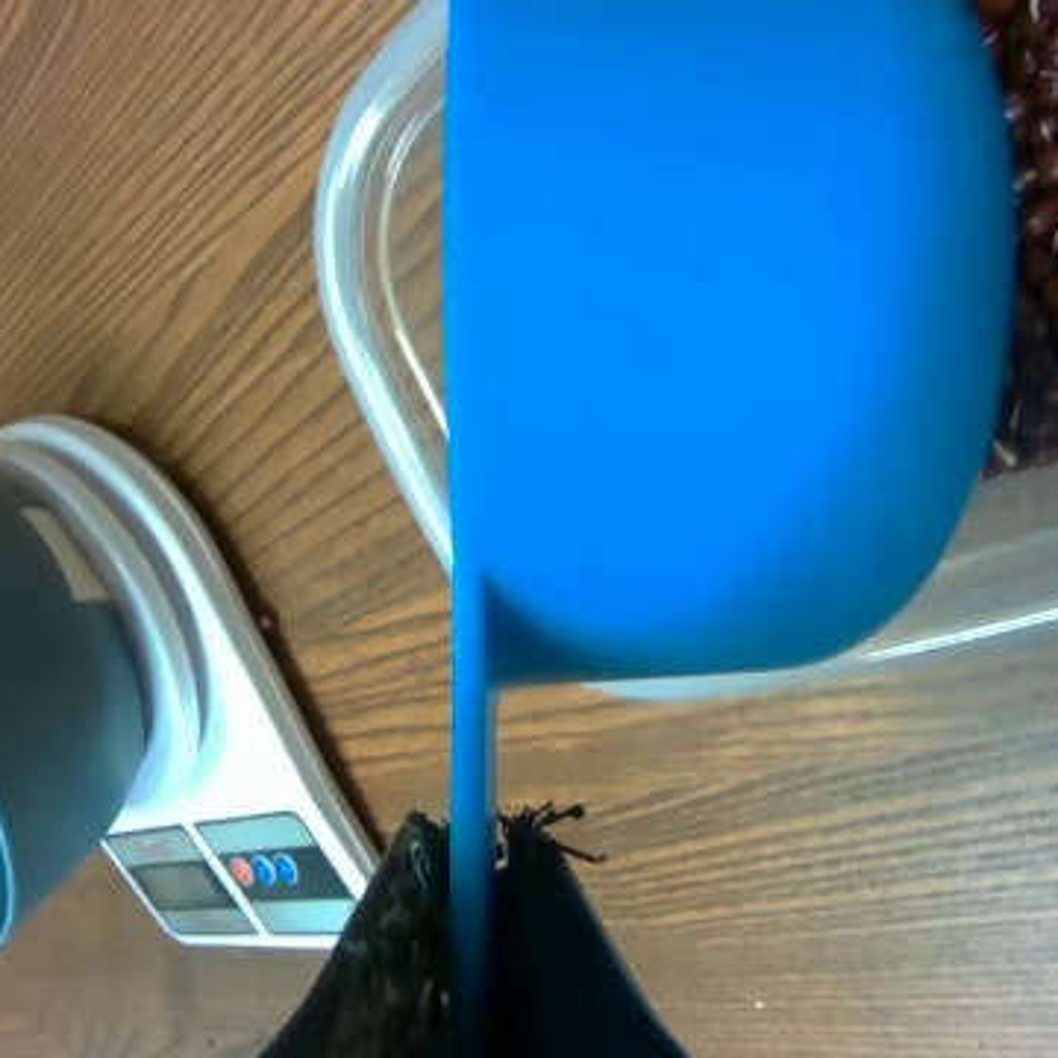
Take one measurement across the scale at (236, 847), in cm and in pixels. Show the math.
Real span ≈ 21.8 cm
Edge pixels: (18, 424), (290, 949)
Span in pixels = √((290 − 18)² + (949 − 424)²) = 591 px
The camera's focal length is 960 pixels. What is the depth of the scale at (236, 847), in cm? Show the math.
Distance from the camera = focal length × real span ÷ span in pixels = 960 × 21.8 ÷ 591 = 35.4 cm
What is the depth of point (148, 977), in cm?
47.7
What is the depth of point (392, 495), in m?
0.275
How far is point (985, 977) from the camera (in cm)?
22.4
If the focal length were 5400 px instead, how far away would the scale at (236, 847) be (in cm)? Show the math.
Distance from the camera = focal length × real span ÷ span in pixels = 5400 × 21.8 ÷ 591 = 199.2 cm
